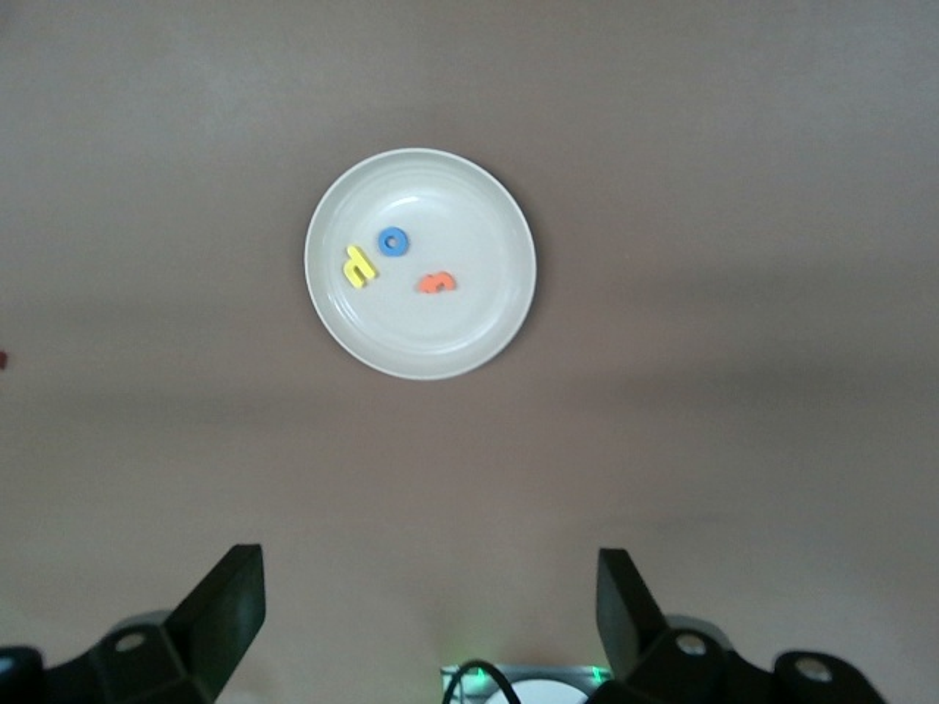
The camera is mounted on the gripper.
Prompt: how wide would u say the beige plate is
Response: 0.199 m.

